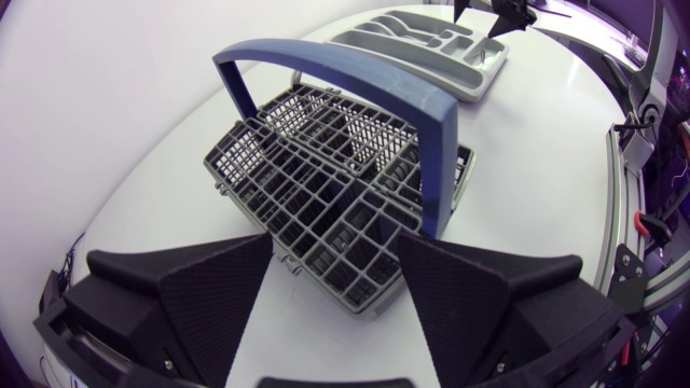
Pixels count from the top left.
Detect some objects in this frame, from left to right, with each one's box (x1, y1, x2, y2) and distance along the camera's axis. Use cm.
gray dishwasher cutlery basket: [205, 40, 473, 316]; 17.8 cm
gray plastic cutlery tray: [327, 11, 509, 102]; 37.9 cm

